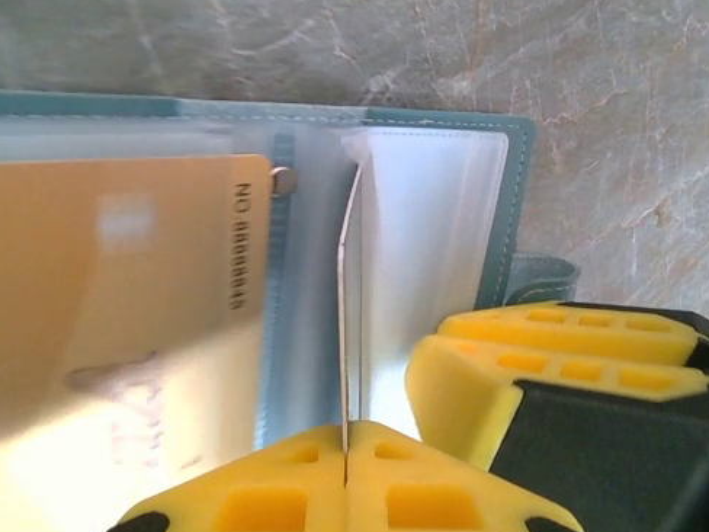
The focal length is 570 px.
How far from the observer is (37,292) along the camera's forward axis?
3.40 inches

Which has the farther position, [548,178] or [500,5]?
[548,178]

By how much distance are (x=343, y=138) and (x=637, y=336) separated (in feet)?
0.28

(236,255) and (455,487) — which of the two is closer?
(455,487)

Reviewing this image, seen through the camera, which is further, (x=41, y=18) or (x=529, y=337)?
(x=529, y=337)

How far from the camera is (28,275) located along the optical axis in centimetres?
8.5

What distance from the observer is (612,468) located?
10.4cm

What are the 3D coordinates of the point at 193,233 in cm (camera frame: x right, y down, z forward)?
(-2.8, -0.6, 9.9)

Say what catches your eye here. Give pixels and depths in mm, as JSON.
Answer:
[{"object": "white card", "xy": [349, 314], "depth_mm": 134}]

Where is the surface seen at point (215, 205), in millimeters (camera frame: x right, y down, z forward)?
(-25, -11, 100)

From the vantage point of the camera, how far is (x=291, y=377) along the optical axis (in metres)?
0.13

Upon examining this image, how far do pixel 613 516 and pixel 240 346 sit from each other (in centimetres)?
7.6

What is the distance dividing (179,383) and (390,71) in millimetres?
80

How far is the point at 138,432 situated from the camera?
0.11 meters

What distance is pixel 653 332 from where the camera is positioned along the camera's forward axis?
0.465 feet

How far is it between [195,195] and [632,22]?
155 mm

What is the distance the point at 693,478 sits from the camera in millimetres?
98

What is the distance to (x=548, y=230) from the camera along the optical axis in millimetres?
188
